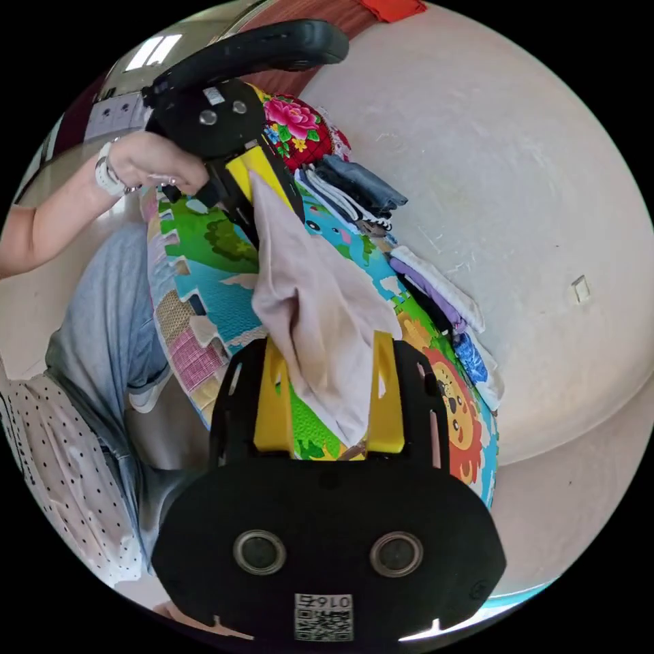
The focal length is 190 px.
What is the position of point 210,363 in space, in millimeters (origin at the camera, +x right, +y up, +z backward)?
(-156, -39, -218)

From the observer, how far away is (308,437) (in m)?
0.22

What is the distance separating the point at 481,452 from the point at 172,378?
3.835 ft

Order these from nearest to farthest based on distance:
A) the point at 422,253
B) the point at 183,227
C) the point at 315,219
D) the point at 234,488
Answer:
the point at 234,488 → the point at 183,227 → the point at 315,219 → the point at 422,253

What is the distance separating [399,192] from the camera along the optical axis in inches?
33.07

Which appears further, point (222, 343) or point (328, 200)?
point (328, 200)

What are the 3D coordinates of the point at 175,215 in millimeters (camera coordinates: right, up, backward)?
(-310, 235, -263)

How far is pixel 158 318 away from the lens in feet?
0.75

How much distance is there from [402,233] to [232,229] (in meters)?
0.92

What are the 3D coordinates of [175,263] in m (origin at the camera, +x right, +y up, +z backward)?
(-0.250, 0.111, -0.236)

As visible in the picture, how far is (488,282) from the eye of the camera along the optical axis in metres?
0.77

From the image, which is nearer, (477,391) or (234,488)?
(234,488)

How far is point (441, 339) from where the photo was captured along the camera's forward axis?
2.190ft

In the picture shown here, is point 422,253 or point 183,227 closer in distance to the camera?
point 183,227

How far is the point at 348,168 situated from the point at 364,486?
0.92 metres

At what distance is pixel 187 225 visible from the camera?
0.27m

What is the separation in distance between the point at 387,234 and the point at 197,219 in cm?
95.3

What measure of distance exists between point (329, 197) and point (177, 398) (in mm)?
993

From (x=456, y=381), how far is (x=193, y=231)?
832 mm

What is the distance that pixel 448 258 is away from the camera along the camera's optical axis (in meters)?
0.85

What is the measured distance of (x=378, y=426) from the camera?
0.07 m

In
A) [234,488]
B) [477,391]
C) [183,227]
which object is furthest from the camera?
[477,391]

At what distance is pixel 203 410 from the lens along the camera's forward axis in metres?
0.21
